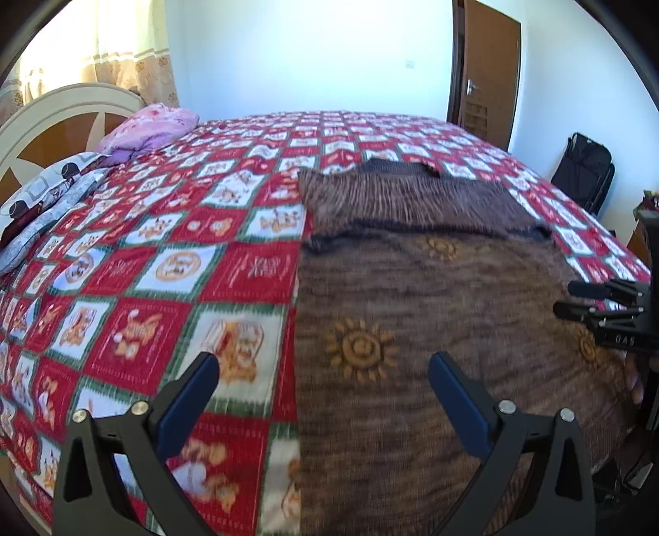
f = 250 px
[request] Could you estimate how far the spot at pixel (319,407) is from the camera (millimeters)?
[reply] 155 mm
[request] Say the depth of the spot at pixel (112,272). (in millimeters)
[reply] 236 mm
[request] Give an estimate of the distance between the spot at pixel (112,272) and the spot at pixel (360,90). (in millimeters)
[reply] 2376 mm
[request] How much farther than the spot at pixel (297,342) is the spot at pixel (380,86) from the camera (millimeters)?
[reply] 1555 mm
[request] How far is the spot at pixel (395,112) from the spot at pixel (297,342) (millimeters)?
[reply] 2464 mm
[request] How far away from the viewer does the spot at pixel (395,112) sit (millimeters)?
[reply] 1904 mm
